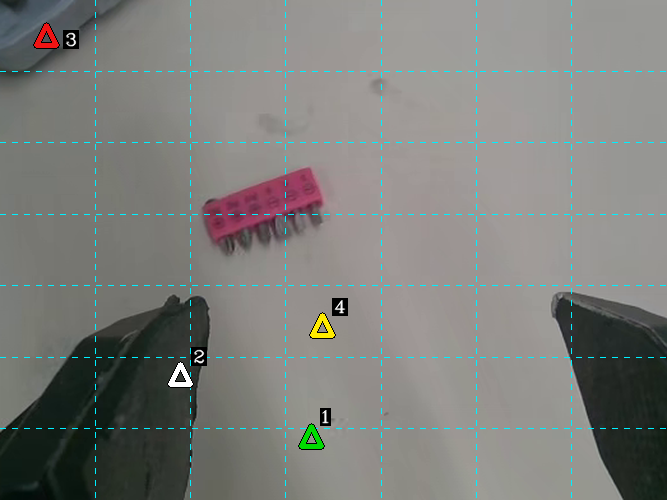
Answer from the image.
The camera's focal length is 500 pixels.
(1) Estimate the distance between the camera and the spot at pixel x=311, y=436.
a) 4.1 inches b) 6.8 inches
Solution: b)
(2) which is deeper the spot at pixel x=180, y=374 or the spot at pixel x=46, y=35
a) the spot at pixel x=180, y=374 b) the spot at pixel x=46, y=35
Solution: b)
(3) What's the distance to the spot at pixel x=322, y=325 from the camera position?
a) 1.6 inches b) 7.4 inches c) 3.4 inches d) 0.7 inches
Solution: b)
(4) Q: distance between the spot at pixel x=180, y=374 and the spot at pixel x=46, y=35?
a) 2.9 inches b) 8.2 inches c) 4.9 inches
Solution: b)
